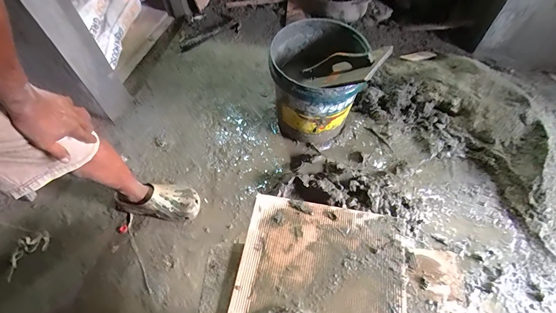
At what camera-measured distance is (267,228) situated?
0.588 metres

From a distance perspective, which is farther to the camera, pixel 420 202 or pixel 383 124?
pixel 383 124

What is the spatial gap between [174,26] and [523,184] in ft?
5.396

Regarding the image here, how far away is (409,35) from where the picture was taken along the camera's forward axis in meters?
1.495

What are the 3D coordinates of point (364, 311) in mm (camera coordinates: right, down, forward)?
(148, 265, 508)

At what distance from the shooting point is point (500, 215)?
3.230 feet

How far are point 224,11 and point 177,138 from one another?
0.868 m

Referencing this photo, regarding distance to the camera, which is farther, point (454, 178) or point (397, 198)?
point (454, 178)

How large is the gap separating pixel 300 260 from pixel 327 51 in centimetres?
73.7

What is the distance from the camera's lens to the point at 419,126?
1.144 m

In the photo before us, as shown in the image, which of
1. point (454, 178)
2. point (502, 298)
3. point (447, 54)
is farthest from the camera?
point (447, 54)

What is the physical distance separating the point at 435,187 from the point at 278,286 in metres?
0.748

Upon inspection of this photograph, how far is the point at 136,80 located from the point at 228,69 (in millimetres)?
417

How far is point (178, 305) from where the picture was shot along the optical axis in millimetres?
839

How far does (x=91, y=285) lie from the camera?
88.3 centimetres

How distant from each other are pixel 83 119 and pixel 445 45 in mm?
1408

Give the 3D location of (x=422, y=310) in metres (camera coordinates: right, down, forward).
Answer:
(0.256, 0.272, 0.526)

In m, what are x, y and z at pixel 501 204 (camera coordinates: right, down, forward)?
(0.758, 0.162, 1.007)

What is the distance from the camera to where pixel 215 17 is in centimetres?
158.8

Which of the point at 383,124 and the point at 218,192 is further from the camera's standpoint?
the point at 383,124

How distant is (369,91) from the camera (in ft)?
3.834

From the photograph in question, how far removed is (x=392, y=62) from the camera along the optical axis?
1.420 metres

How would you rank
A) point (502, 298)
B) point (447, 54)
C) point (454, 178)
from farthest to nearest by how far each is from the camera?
point (447, 54) > point (454, 178) > point (502, 298)
